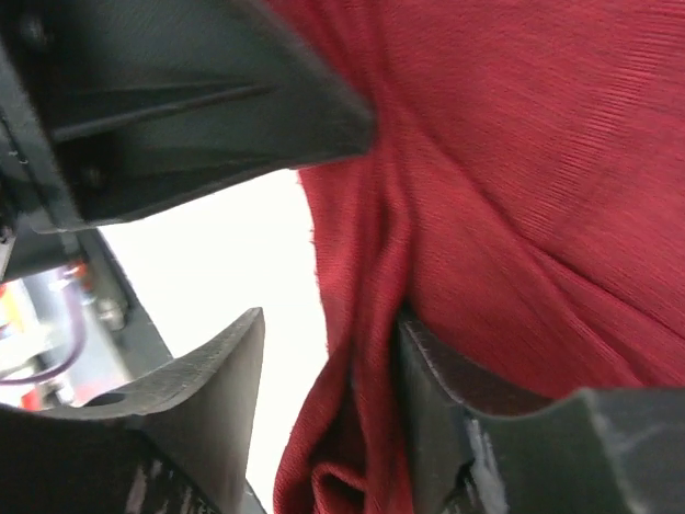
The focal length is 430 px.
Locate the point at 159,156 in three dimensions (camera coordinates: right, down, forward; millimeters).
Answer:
(-44, -24, 104)

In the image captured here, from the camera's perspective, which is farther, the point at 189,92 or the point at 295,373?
the point at 295,373

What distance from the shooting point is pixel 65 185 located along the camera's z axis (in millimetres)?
87

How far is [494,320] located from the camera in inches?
4.88

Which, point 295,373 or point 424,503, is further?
point 295,373

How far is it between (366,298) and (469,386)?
5.6cm

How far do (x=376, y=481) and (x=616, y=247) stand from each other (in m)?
0.092

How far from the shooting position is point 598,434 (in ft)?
0.109

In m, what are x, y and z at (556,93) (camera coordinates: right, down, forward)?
(0.049, -0.038, 0.099)

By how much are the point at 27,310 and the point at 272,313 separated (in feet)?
2.059

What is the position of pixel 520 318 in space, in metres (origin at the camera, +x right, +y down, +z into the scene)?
(0.050, 0.017, 0.120)

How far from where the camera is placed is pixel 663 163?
3.53 inches

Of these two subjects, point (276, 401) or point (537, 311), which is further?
point (276, 401)

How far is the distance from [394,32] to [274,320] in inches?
5.60

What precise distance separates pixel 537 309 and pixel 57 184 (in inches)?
4.64

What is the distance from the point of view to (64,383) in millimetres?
709

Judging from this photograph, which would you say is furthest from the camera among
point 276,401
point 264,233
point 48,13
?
point 276,401

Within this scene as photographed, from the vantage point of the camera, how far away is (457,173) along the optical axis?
0.383ft

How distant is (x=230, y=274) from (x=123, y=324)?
0.686 feet

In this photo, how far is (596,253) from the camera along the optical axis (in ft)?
0.339

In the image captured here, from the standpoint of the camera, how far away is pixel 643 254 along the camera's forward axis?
3.81 inches

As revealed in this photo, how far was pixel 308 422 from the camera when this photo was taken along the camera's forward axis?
0.133 m

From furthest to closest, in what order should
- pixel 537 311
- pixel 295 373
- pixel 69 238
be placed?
pixel 69 238, pixel 295 373, pixel 537 311
